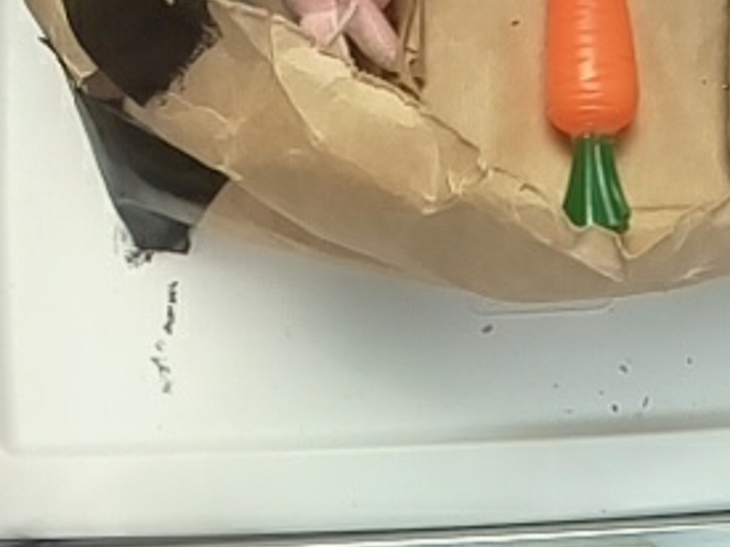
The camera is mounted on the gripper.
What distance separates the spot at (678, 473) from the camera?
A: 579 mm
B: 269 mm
B
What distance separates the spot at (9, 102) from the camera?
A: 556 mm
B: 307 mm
B
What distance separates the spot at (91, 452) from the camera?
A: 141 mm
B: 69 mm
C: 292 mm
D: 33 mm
C
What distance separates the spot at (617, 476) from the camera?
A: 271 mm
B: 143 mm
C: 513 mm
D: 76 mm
A
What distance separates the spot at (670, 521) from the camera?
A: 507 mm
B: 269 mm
B
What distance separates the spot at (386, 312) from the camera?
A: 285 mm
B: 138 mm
A
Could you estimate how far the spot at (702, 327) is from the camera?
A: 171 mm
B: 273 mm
B
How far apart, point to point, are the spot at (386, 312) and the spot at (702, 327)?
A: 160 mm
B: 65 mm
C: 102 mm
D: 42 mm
C
